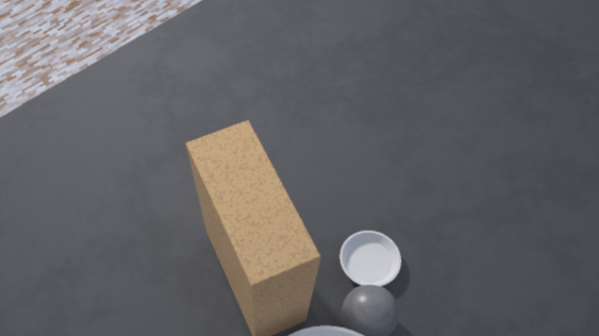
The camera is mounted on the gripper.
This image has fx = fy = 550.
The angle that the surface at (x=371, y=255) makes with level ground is 0 degrees.
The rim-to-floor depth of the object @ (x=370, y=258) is 0.01 m.
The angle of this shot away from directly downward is 32 degrees.
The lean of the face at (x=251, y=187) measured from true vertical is 90 degrees.
